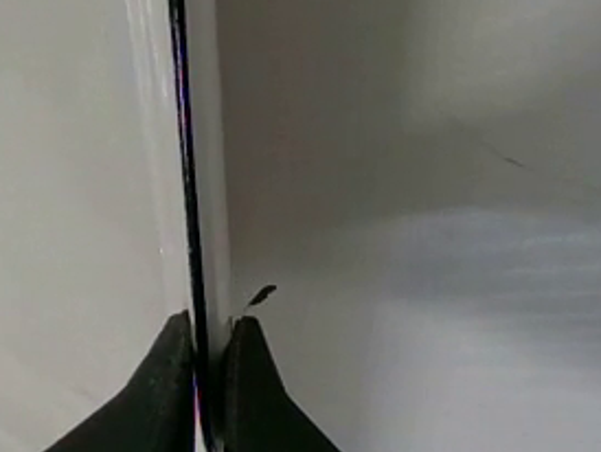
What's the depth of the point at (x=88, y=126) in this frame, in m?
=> 0.167 m from the camera.
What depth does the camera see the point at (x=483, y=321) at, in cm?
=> About 15.2 cm.
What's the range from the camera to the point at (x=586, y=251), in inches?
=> Close to 5.2 in.
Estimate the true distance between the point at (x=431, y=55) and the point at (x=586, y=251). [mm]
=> Approximately 38 mm.
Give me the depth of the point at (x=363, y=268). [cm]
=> About 15.7 cm.
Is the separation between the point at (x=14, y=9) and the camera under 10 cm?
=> No.
